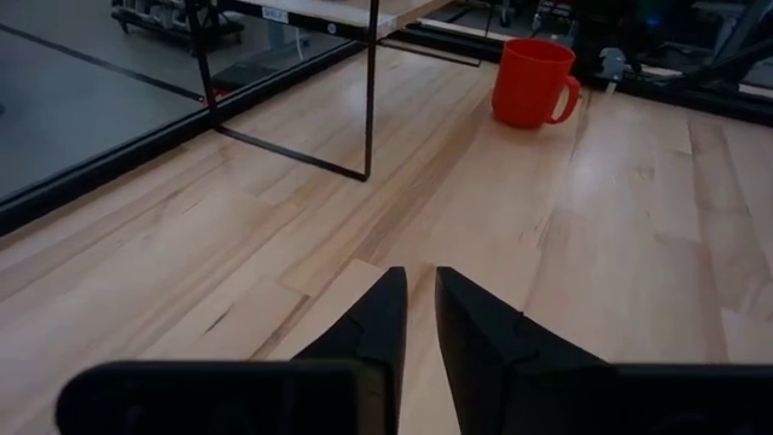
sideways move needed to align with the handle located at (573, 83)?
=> Right 8.0 inches.
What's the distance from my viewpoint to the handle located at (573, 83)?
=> 17.9 inches.
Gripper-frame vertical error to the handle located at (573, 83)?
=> Up 2.0 inches.
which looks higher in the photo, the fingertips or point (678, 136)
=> Point (678, 136).
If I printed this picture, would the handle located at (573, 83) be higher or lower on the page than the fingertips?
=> Higher.
